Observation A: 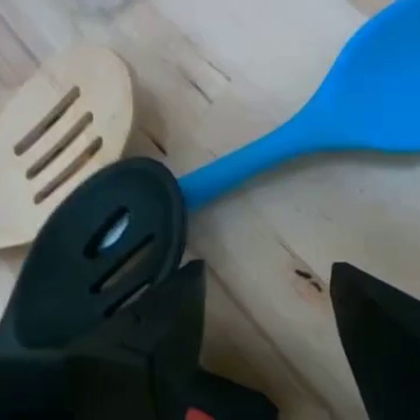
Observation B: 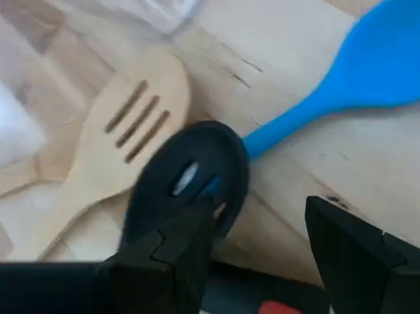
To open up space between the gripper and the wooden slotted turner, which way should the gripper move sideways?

right

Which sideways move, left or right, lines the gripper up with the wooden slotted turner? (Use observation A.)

left

